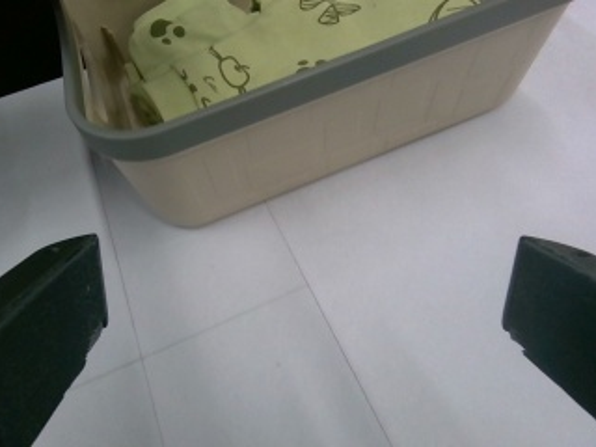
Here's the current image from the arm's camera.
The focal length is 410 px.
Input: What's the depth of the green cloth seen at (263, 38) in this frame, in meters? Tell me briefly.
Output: Maybe 0.265 meters.
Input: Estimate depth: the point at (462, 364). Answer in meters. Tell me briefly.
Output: 0.189 meters.
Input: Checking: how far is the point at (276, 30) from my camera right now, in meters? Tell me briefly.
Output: Roughly 0.270 meters.
